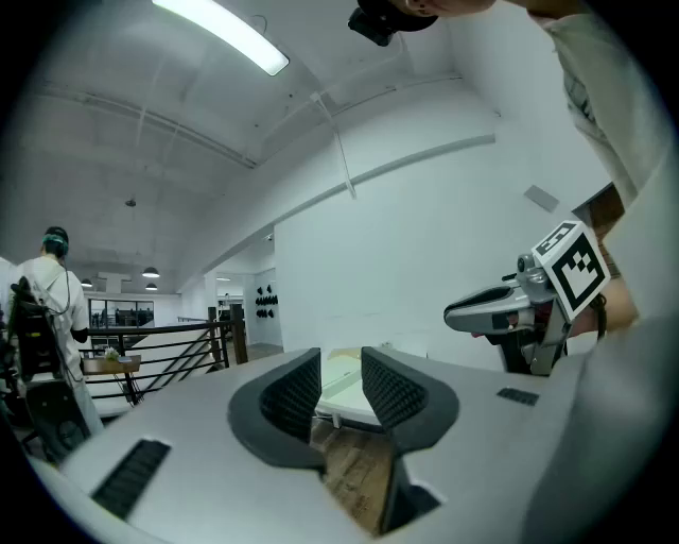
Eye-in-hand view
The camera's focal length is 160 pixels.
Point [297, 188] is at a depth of 1.6m.
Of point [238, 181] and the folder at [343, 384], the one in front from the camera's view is the folder at [343, 384].
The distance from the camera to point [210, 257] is 3.0m.
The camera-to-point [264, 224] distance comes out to 1.9m.
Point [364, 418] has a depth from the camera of 0.5m.
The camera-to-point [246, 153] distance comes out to 2.0m.
